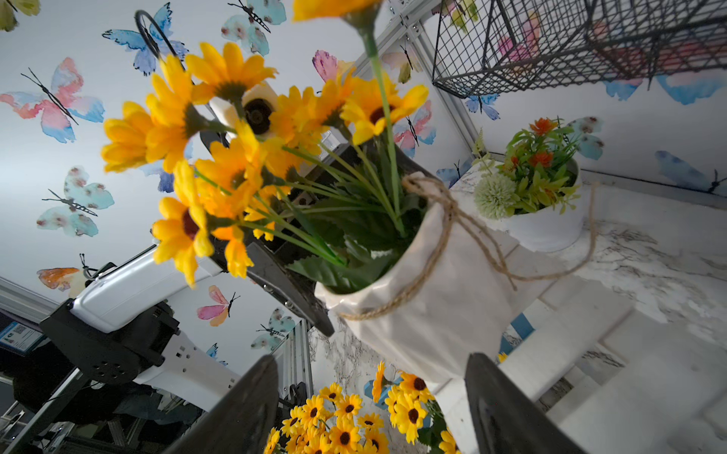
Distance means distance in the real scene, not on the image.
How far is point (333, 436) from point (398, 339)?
275 mm

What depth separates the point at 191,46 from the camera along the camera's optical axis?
1.789 ft

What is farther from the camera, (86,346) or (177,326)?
(177,326)

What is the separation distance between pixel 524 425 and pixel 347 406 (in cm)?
33.1

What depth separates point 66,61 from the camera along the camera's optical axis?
19.80 inches

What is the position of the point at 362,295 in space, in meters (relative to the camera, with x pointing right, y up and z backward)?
(-0.001, -0.029, -0.115)

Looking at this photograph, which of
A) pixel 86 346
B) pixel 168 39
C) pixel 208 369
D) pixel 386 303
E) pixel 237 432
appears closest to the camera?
pixel 237 432

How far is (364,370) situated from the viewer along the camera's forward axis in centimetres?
54.1

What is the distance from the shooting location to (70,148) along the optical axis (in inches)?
21.35

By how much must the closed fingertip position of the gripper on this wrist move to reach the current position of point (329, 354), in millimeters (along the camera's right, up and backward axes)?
(-89, -251, -544)

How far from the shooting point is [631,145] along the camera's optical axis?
16.11 inches

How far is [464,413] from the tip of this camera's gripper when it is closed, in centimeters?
7.3

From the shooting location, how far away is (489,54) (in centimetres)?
51.0

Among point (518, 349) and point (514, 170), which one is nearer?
point (518, 349)

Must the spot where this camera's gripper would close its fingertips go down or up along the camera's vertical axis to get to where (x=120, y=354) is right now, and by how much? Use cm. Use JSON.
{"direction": "down", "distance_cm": 9.6}

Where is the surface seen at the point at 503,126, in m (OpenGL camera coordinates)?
(0.343, 0.230, -0.631)

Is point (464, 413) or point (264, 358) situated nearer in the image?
point (264, 358)

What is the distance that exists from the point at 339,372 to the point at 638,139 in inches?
26.74

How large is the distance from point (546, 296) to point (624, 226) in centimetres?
39.0

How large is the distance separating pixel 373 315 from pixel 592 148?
0.576 meters

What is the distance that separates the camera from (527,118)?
0.552 metres

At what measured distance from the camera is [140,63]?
53.4 cm

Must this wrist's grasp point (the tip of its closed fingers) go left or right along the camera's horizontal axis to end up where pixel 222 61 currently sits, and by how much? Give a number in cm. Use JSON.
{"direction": "left", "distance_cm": 5.9}

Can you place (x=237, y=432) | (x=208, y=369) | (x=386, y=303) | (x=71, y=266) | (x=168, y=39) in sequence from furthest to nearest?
1. (x=71, y=266)
2. (x=168, y=39)
3. (x=208, y=369)
4. (x=386, y=303)
5. (x=237, y=432)

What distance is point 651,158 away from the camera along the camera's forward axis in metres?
0.397

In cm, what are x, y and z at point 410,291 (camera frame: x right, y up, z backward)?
(2.0, -2.7, -11.3)

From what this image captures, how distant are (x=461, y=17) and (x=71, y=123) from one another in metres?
0.829
